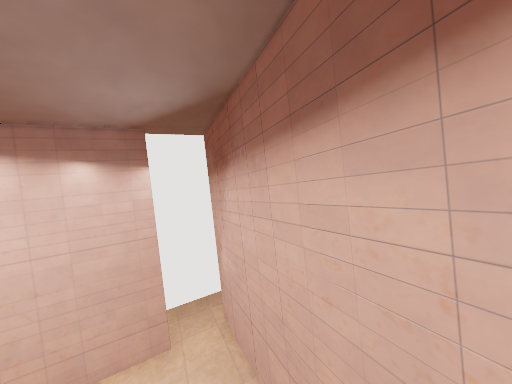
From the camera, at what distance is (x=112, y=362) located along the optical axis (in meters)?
2.10

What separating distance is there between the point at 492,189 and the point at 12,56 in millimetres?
2111

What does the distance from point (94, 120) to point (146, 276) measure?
1.82 metres

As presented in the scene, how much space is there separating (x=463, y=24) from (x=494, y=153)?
30.7 cm

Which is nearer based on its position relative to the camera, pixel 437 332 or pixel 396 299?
pixel 437 332

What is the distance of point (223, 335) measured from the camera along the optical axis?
2505 mm

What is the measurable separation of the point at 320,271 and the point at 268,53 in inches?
49.62

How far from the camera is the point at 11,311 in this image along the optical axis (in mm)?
1772

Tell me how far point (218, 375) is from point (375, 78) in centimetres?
277.6

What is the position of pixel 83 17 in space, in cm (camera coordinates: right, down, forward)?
(-79.5, -80.4, 86.6)

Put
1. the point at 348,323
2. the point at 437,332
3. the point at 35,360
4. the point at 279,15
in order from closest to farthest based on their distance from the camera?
the point at 437,332
the point at 348,323
the point at 279,15
the point at 35,360

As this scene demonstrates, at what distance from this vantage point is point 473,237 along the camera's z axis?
17.99 inches

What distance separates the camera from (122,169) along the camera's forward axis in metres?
2.20

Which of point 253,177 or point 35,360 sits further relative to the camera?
point 35,360

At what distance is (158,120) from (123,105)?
0.42 metres

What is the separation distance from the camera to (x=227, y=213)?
2.16 meters

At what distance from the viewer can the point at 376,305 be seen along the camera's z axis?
2.276 feet

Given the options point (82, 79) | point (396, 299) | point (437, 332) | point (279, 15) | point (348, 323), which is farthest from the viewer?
point (82, 79)

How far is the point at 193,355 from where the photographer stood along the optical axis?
2.25 m

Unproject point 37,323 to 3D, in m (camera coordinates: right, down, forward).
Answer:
(-2.150, 1.294, 1.848)

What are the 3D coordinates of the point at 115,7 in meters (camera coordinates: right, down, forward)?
(-0.626, -0.822, 0.837)

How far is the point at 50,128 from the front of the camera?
6.330ft

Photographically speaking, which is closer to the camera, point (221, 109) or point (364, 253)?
point (364, 253)
